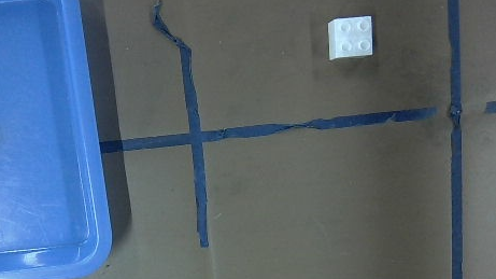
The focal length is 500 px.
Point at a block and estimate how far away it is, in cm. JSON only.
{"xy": [349, 32], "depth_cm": 41.9}
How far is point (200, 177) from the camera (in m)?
0.46
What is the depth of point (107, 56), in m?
0.43
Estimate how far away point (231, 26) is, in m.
0.43
